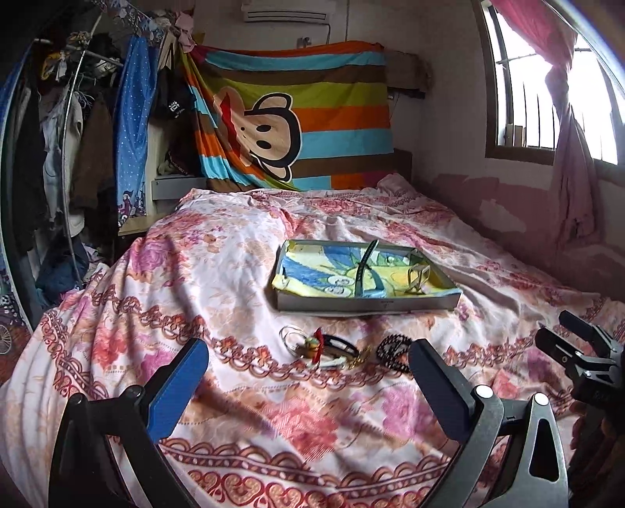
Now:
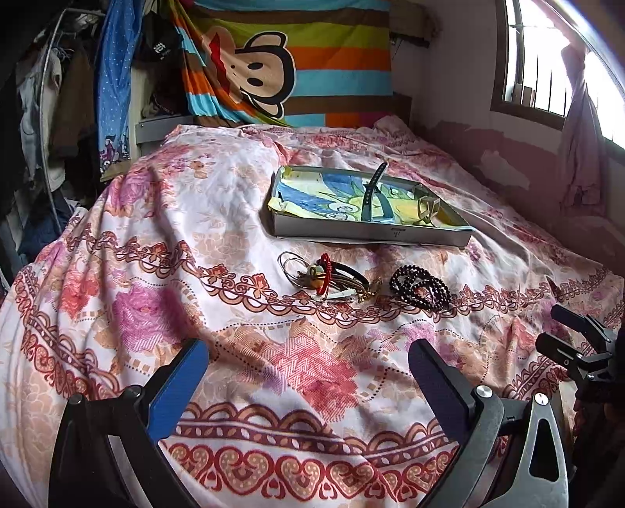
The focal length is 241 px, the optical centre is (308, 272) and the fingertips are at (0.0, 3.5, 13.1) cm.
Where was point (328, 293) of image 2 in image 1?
[321, 362]
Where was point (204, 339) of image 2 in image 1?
[217, 398]
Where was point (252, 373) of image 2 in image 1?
[254, 424]
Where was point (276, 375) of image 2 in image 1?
[271, 426]
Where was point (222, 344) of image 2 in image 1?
[231, 402]
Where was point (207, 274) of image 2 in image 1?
[220, 345]
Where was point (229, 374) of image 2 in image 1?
[236, 424]
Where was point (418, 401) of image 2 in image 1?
[386, 450]
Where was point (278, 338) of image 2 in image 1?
[276, 399]
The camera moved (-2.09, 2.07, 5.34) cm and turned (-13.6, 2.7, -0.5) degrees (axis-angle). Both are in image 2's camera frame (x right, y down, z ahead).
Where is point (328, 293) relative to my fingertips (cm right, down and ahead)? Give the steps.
Same point in image 1: (321, 362)
Lens distortion: small
Without the rotation = (321, 362) rotated by (13.6, -2.7, 0.5) degrees = (309, 301)
Disparity in x = 309 - 328 = -19 px
Pixels from centre = 309 - 308 = 1 px
Depth = (focal length × move right - pixels from centre × move ahead) / disparity = (241 × (-2.09) - 1 × 5.34) / (-19) = (-503.69 - 5.34) / (-19) = -509.03 / (-19) = 26.8 cm
Right of the camera = (x - centre x) × depth / focal length = (328 - 308) × 26.8 / 241 = 2.2 cm
Down from the camera = (y - centre y) × depth / focal length = (293 - 272) × 26.8 / 241 = 2.3 cm
From the fingertips = (right, down, depth) - fingertips = (2.2, 2.3, 26.8) - (0.0, 3.5, 13.1) = (2.2, -1.2, 13.7) cm
Between the fingers? no
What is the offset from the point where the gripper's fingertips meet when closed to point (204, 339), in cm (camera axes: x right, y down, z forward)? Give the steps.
Same point in image 1: (217, 398)
Lens distortion: too large to triangulate
Depth ≈ 16.6 cm
Right of the camera ≈ -8.0 cm
Down from the camera ≈ 5.1 cm
From the fingertips = (right, down, depth) - fingertips = (-8.0, 5.1, 16.6) - (0.0, 3.5, 13.1) = (-8.0, 1.6, 3.5) cm
Between the fingers? no
